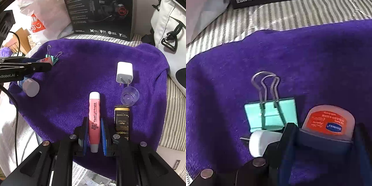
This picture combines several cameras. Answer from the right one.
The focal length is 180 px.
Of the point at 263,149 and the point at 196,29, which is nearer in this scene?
the point at 263,149

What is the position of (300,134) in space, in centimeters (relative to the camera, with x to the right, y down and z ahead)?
(1.3, 2.6, 10.9)

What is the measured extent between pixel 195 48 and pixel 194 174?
15.9cm

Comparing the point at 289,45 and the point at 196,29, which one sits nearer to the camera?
the point at 289,45

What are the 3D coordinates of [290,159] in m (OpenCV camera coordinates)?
(0.005, 0.038, 0.099)

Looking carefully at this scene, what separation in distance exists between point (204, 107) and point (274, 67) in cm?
7.6

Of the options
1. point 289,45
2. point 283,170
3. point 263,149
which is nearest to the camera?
point 283,170

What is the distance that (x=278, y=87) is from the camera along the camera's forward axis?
170 millimetres

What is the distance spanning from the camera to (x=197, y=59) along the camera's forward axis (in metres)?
0.16

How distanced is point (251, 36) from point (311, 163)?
12.4 centimetres

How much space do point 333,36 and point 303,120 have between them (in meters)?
0.09

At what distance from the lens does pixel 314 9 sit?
223mm

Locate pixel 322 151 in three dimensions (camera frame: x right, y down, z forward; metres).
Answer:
(0.025, 0.037, 0.104)

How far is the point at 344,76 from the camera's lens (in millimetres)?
168

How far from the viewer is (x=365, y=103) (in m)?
0.15

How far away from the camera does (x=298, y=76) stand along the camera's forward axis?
0.17 meters

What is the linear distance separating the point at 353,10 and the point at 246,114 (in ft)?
0.66

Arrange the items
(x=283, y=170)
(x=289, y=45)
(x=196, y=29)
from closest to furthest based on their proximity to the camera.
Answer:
(x=283, y=170), (x=289, y=45), (x=196, y=29)

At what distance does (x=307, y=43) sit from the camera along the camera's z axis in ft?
0.53

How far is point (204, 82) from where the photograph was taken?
15.7cm

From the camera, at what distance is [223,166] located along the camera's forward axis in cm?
13.3

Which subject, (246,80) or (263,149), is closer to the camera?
(263,149)

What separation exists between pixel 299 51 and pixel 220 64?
0.08m
